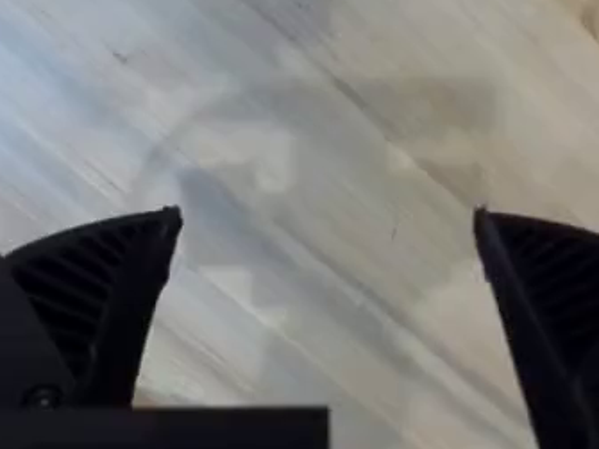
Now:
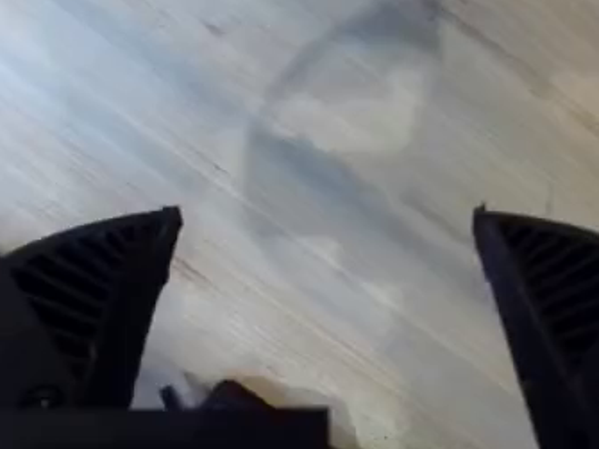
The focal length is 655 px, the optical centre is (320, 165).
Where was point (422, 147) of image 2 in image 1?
[296, 178]
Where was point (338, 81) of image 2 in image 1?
[229, 115]
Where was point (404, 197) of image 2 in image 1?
[277, 220]
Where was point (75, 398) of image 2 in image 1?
on the gripper
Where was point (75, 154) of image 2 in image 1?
out of view
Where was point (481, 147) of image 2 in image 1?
[344, 181]
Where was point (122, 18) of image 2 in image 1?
[35, 40]
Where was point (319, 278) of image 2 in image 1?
[195, 289]
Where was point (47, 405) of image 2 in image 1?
on the gripper
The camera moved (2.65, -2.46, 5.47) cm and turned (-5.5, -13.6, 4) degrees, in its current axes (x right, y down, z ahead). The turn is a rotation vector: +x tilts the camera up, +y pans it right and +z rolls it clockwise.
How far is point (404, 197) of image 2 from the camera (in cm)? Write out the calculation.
In image 1: (277, 220)
Lens distortion: small
With the camera's turn undone = (277, 220) rotated by (5.5, 13.6, -4) degrees = (435, 154)
Disparity in y = 154 - 197 = -43 px
Pixels from centre = 154 - 165 = -11 px
Depth = (focal length · move down - pixels from centre · move ahead) / disparity = (655 · (-2.46) - (-11) · 5.47) / (-43) = (-1611.3 - (-60.17)) / (-43) = -1551.13 / (-43) = 36.1 cm
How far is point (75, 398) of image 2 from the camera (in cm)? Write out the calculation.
In image 1: it moves with the camera, so can't triangulate
Estimated depth ≈ 10.7 cm
